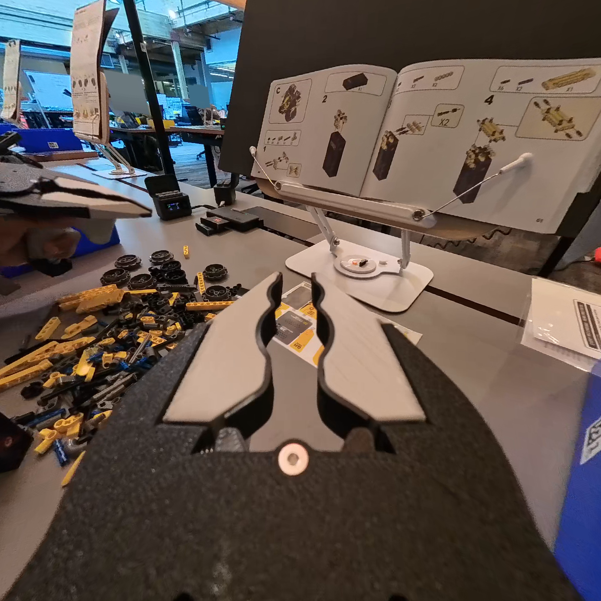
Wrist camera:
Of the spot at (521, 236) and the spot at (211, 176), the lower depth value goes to the spot at (521, 236).
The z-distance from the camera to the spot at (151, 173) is 119 centimeters.
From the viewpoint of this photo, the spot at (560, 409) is 24 centimeters away.
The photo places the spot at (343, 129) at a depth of 29 centimeters.
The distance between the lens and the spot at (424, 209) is 26 centimeters.
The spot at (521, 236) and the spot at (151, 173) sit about 314 centimeters from each other.
